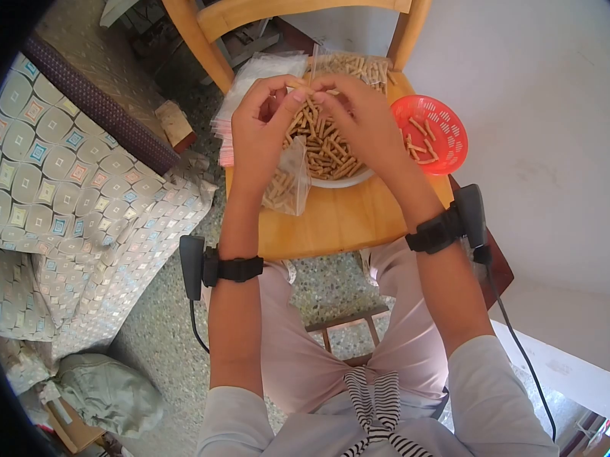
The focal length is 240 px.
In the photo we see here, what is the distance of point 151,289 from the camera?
3.023ft

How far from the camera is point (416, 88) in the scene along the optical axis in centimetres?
59.1

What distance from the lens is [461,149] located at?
345 millimetres

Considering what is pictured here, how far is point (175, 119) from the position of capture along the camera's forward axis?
1.436 ft

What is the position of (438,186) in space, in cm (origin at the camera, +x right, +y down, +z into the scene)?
(25.0, -8.1, 38.5)

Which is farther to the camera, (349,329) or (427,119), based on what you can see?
(349,329)

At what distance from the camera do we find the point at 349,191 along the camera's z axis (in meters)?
0.402

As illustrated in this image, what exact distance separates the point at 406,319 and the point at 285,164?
0.304 meters

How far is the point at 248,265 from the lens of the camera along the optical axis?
0.262 metres

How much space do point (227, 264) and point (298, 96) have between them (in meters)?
0.192

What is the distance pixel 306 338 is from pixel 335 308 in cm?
45.7

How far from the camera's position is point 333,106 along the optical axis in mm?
227

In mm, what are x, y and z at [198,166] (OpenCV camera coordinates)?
(-381, -215, 745)

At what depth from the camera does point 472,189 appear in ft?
0.676

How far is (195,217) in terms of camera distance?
0.758 metres

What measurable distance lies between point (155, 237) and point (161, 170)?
0.970 feet

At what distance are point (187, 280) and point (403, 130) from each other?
1.425 feet

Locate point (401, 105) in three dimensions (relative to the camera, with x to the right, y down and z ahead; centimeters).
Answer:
(17.3, -23.1, 36.4)

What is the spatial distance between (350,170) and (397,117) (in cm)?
14.7
